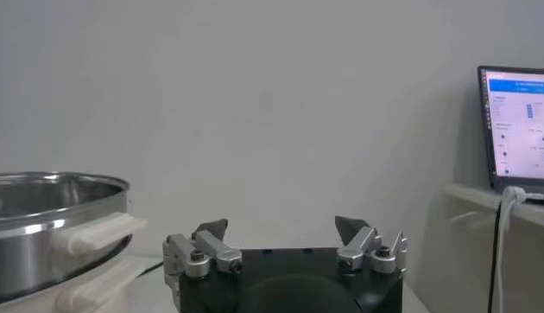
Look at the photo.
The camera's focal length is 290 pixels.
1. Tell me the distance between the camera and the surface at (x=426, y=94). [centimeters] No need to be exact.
around 59 cm
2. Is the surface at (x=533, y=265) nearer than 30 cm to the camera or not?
nope
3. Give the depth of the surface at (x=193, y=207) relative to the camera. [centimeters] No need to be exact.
around 65 cm
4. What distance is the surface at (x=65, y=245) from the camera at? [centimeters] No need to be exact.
around 27 cm
